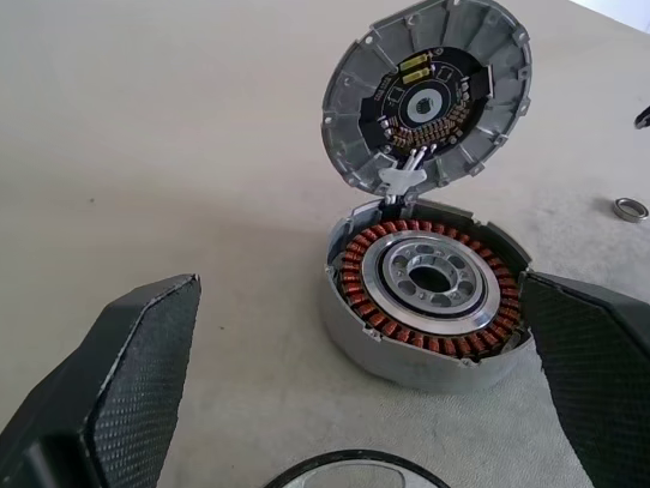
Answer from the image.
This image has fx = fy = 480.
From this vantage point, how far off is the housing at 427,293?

Approximately 7 in.

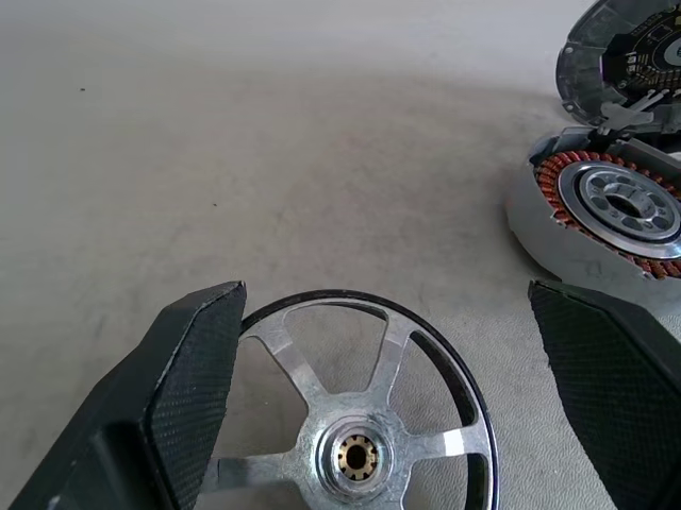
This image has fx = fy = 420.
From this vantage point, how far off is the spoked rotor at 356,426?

Approximately 4 in.

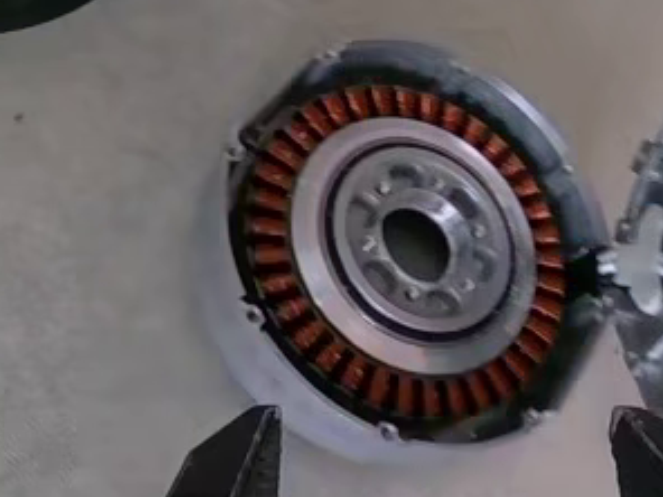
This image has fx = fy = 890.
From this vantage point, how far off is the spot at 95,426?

Approximately 7 in.

